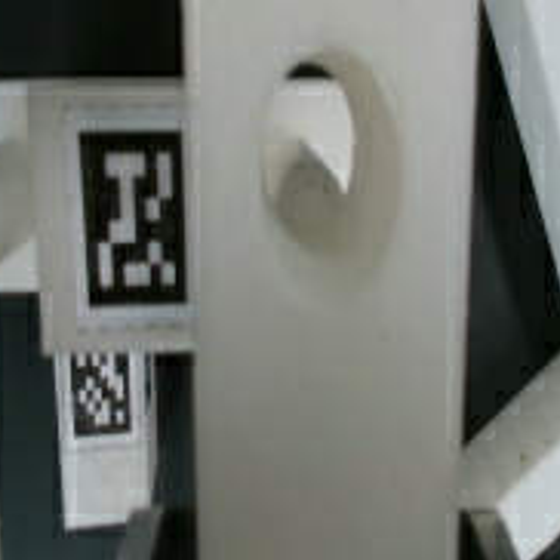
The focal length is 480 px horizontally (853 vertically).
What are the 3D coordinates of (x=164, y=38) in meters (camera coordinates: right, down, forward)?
(-0.045, -0.052, 0.188)

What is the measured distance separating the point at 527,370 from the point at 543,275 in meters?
0.024

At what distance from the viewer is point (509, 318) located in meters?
0.208

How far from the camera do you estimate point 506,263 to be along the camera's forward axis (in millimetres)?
205

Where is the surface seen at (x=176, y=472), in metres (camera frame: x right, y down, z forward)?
(-0.045, 0.047, 0.211)

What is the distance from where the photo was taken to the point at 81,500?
17.8cm

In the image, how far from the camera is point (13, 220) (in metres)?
0.112

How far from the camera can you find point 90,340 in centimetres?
10.0

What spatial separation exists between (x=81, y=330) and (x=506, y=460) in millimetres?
168

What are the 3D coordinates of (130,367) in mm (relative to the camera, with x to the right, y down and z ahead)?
(-54, 18, 175)

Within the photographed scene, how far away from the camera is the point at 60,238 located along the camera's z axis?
0.321 feet

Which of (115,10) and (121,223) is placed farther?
(115,10)

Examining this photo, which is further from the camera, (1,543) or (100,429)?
(1,543)

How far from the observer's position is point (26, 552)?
21.4 centimetres

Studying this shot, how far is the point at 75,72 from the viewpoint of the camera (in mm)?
189

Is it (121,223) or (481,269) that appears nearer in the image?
(121,223)

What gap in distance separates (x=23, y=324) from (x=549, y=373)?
0.726 feet

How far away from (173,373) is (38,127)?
0.384ft

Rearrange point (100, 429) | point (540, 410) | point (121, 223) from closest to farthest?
point (121, 223) → point (100, 429) → point (540, 410)

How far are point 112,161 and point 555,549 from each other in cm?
22.0

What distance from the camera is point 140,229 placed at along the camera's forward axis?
0.098 meters

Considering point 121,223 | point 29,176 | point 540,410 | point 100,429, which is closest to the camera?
point 121,223

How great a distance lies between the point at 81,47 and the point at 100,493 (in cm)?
9.5
